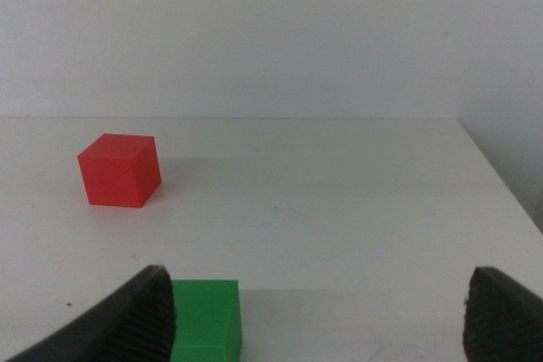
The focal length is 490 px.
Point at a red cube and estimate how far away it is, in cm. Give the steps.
Location: (117, 169)
Edges: (80, 168), (161, 172)
Size in pixels = sqrt((161 - 80)^2 + (172 - 168)^2) = 81 px
Real size ≈ 7.3 cm
Depth = focal length * real size / size in pixels = 490 * 7.3 / 81 = 44.2 cm
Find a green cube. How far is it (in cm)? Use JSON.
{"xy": [208, 319], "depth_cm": 26.5}
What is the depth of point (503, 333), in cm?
10.0
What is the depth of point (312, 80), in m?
0.63
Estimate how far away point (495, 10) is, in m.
0.59
